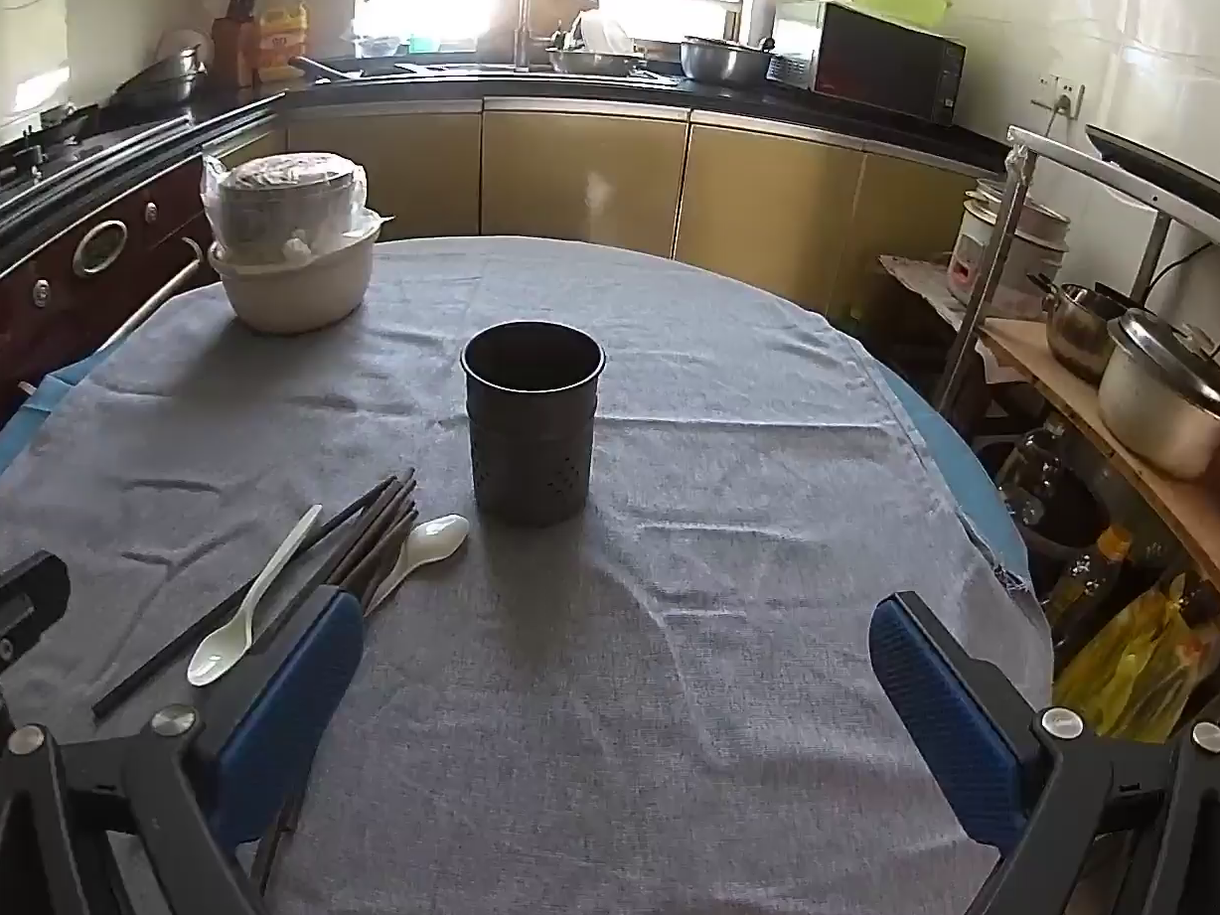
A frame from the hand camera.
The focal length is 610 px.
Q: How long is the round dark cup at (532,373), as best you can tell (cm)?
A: I'd put the round dark cup at (532,373) at 12.5 cm.
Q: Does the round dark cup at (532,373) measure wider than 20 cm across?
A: Nope.
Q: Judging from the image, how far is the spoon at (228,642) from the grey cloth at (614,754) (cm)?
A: 21.1 cm or so.
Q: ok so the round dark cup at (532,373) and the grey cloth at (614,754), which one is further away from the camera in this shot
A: The round dark cup.
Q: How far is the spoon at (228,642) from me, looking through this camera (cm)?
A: 26.6 cm, roughly.
